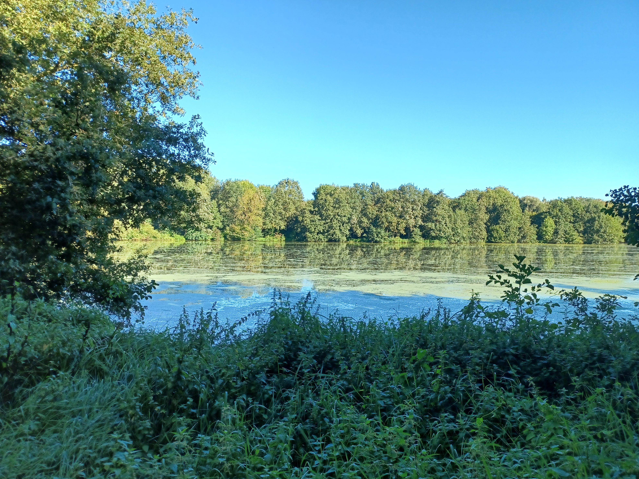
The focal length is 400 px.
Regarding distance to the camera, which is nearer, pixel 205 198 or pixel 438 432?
pixel 438 432

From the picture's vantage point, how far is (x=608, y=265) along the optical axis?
19544 millimetres

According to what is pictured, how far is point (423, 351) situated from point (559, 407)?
107cm

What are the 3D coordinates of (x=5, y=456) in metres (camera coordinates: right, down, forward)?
(-1.68, 1.17, 2.13)

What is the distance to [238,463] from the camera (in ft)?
7.32

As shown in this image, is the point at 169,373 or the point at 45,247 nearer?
the point at 169,373

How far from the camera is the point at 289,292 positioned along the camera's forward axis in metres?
11.8

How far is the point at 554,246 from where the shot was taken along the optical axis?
42.4 metres

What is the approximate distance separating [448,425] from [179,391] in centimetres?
194

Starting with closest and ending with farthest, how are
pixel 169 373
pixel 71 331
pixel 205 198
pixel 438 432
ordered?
pixel 438 432 → pixel 169 373 → pixel 71 331 → pixel 205 198

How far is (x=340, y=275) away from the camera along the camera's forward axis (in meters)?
16.3

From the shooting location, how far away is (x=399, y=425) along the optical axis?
273 cm

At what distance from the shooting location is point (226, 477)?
222 centimetres

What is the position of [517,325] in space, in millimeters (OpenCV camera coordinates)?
(2264, 979, 4545)

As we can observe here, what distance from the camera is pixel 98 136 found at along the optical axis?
17.7ft

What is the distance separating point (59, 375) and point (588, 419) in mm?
3801

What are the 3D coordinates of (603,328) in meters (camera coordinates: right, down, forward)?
(3.17, 0.99, 4.43)

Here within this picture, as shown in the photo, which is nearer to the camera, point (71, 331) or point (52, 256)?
point (71, 331)

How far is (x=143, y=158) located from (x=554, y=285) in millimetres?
11959

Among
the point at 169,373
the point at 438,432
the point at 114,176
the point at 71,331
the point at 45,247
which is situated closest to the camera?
the point at 438,432

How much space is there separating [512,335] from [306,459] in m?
2.58

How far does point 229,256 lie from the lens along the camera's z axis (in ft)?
80.6

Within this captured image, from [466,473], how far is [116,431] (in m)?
2.09
